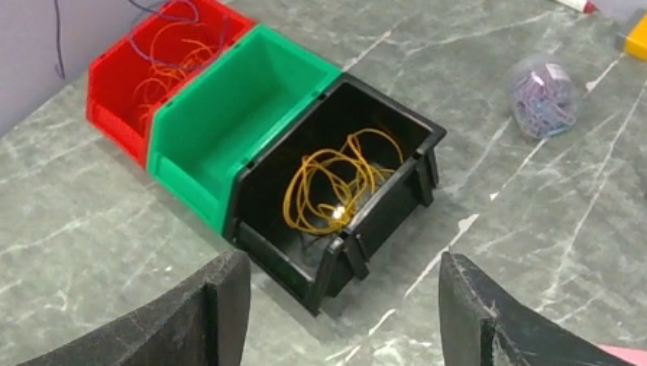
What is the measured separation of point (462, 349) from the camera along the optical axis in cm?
10.7

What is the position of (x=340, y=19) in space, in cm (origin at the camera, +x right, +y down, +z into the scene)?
(2.1, -19.0, 73.3)

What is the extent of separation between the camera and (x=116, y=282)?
608mm

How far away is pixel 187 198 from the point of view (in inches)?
23.53

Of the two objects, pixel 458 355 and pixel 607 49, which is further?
pixel 607 49

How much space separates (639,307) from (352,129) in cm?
29.5

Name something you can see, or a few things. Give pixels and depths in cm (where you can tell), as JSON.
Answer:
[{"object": "red bin", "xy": [123, 83], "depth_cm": 69.6}, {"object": "orange-red cable", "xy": [170, 58]}]

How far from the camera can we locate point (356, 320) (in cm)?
52.7

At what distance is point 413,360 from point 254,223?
0.614 feet

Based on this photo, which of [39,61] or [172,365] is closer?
[172,365]

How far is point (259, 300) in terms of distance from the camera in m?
0.561

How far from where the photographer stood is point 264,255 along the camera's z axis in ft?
1.769

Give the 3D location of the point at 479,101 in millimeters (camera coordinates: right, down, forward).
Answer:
(157, -81, 620)

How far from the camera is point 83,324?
0.593m

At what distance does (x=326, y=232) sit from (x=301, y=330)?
9.1 cm

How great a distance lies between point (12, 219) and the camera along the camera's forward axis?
27.07 inches

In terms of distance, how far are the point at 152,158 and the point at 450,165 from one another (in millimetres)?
287

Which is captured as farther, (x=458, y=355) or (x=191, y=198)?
(x=191, y=198)
